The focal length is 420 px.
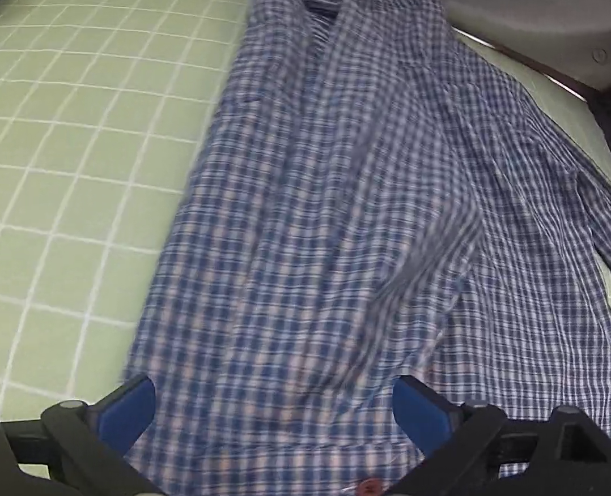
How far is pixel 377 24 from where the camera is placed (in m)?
0.438

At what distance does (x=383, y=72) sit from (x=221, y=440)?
0.326 meters

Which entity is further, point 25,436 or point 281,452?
point 281,452

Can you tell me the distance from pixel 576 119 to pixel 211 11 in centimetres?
54.4

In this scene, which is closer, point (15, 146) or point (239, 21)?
point (15, 146)

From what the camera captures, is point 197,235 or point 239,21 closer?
point 197,235

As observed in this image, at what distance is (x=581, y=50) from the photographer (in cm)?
51.4

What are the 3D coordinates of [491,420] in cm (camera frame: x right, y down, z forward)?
(4.4, 4.0, 8.8)

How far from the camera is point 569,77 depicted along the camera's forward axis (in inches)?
22.52

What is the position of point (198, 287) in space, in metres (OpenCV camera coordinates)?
(-0.059, 0.022, 0.232)

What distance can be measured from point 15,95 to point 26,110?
2.6 cm

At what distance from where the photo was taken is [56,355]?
19.9cm

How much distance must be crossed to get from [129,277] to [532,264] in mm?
344

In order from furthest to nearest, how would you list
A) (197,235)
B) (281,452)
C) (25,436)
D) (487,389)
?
(487,389) → (197,235) → (281,452) → (25,436)

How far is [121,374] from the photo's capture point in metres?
0.199

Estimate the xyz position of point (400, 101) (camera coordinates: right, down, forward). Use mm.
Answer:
(84, -128, 353)

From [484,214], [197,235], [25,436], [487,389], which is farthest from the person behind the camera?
[484,214]

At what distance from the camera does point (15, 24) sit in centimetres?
32.4

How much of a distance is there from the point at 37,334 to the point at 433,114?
1.295 ft

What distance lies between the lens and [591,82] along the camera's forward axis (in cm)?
56.7

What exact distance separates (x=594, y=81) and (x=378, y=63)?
1.578 feet

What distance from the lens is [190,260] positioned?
0.778 ft

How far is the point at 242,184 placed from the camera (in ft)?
0.881
